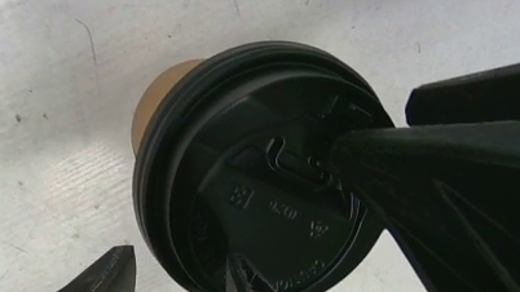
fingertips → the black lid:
3cm
